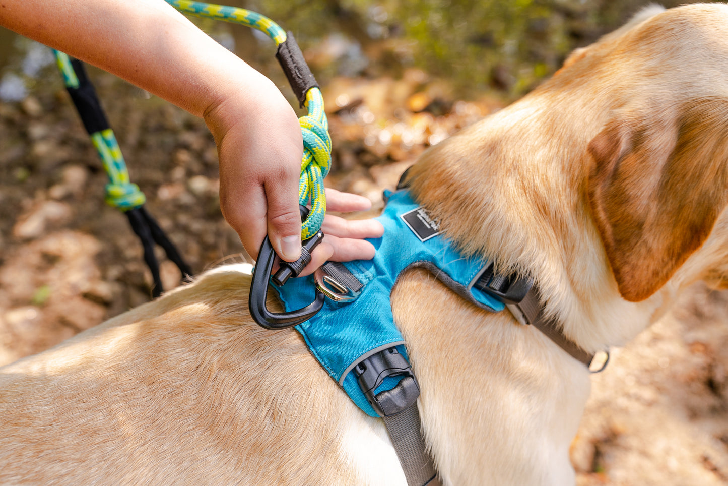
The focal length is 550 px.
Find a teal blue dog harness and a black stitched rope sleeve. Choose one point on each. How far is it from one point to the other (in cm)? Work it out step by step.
Teal blue dog harness: at (378, 282), depth: about 38.5 cm
Black stitched rope sleeve: at (295, 68), depth: about 39.7 cm
Gap across the image: about 16.4 cm
Depth gap = 39.7 - 38.5 = 1.2 cm
Total distance = sqrt(gap across the image^2 + depth gap^2) = sqrt(16.4^2 + 1.2^2) = 16.4 cm
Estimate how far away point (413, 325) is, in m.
0.38
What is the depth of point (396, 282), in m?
0.40
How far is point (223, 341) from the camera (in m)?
0.38
